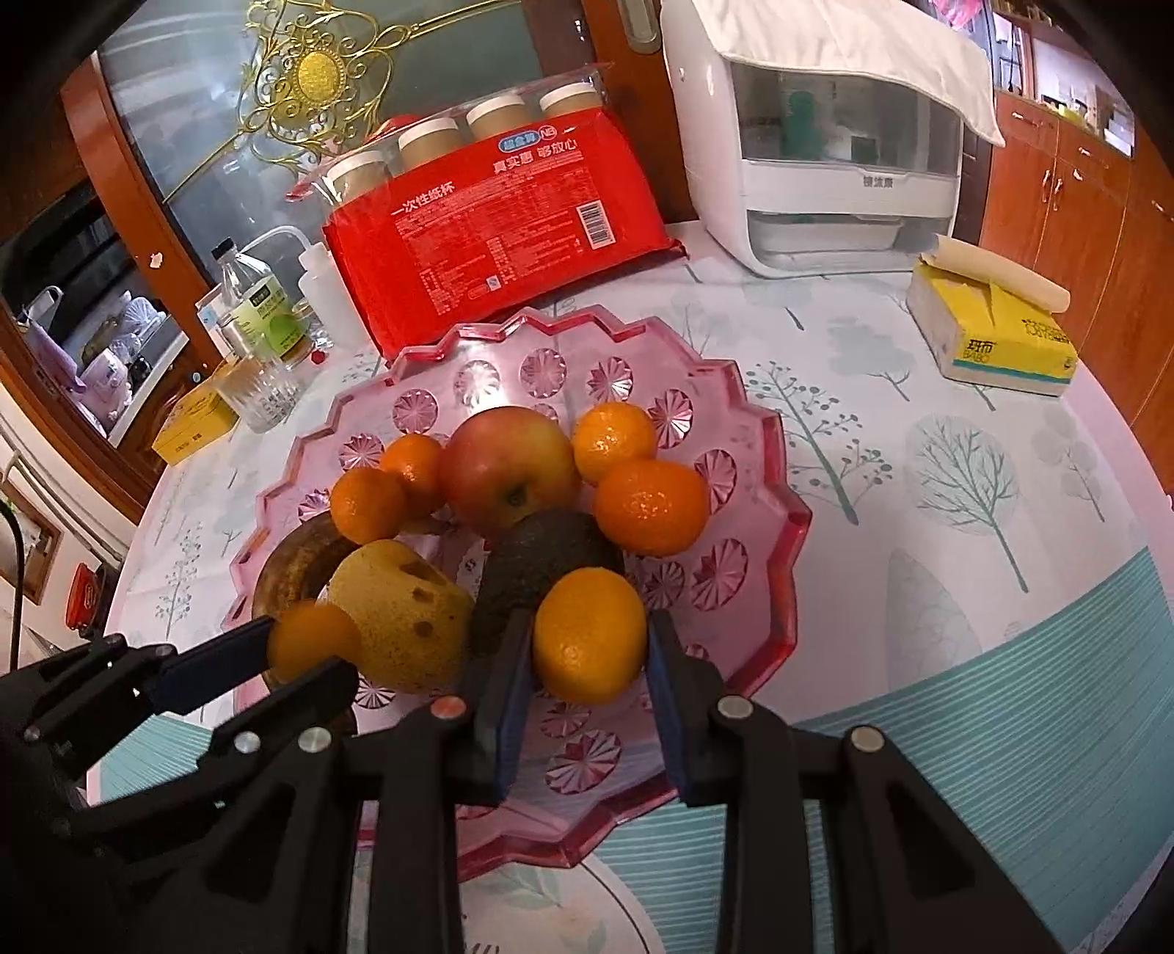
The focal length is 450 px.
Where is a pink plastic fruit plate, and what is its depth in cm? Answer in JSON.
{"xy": [763, 470], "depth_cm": 16.1}
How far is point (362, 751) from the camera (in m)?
0.067
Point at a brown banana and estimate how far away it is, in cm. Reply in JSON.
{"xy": [293, 565], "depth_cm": 17.8}
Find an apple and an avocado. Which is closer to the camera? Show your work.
Apple: pixel (509, 470), depth ~ 19.8 cm
Avocado: pixel (543, 565), depth ~ 16.4 cm
Depths: 16.4 < 19.8
Closer to the camera: avocado
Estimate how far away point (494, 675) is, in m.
0.088
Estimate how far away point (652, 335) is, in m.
0.214
